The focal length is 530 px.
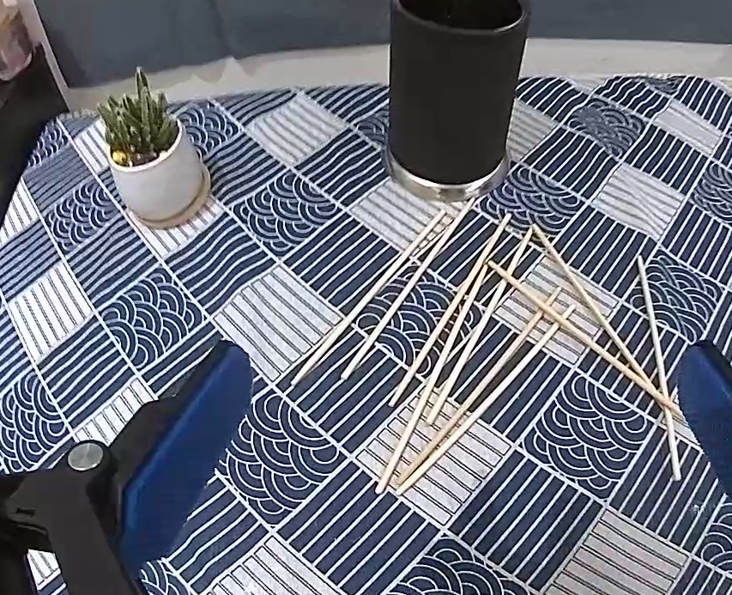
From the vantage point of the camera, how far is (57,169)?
1.625 feet

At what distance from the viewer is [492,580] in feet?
0.95

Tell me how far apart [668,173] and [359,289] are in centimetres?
32.6

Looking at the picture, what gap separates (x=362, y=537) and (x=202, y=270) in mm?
240

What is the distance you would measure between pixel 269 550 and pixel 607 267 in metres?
0.33

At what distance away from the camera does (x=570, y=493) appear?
314 millimetres

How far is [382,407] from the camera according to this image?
35.8cm

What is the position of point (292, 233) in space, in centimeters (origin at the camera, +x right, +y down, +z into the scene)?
(-6.2, -5.2, 43.9)

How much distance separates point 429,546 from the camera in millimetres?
307

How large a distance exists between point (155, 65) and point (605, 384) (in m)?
0.59

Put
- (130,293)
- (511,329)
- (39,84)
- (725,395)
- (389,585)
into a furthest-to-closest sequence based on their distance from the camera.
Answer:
(39,84) > (130,293) > (511,329) > (389,585) > (725,395)

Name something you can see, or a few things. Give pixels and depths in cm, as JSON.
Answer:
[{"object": "holder", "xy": [460, 86], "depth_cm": 35.1}, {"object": "sticks", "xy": [476, 337], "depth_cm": 37.5}]

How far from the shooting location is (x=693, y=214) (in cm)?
41.7

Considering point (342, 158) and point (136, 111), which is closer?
point (136, 111)

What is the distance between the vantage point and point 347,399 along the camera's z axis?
0.36 meters

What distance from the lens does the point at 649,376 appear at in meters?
0.35

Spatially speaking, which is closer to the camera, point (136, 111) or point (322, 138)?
point (136, 111)

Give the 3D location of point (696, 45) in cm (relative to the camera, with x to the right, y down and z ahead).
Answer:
(44.4, -33.3, 55.4)
